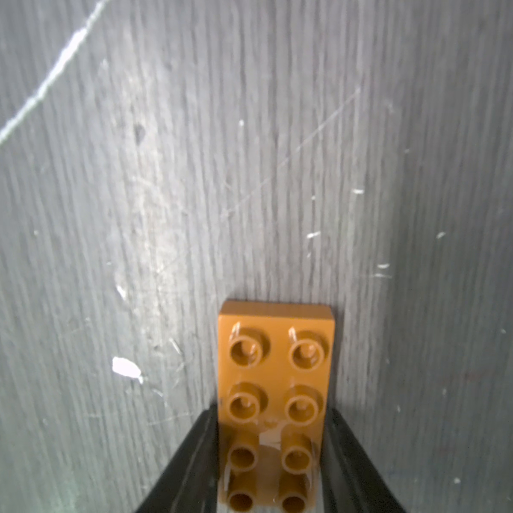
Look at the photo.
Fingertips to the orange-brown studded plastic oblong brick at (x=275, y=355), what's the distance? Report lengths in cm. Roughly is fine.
3cm
